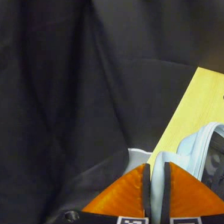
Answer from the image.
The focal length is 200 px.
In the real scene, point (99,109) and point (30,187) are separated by 45.1 cm, point to point.
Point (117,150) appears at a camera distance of 97.4 cm.
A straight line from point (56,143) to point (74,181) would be 27.5 cm long.
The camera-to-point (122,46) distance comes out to 64.1 cm.
